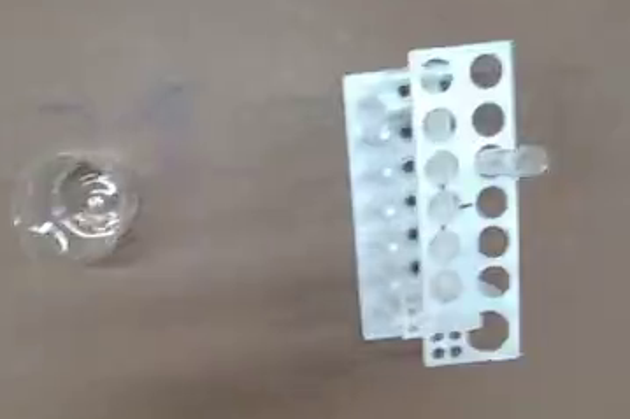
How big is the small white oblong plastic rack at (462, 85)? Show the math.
Actual size ≈ 21.8 cm
Edge pixels: (460, 46), (475, 361)
Apparent size = √((475 − 460)² + (361 − 46)²) = 315 px
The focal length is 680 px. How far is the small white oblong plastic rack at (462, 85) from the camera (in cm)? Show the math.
Depth = focal length × actual size / apparent size = 680 × 21.8 / 315 = 47.1 cm
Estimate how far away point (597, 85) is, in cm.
55.0
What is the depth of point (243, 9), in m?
0.53
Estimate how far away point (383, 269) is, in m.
0.56
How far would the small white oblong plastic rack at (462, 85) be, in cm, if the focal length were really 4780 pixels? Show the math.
Depth = focal length × actual size / apparent size = 4780 × 21.8 / 315 = 330.8 cm
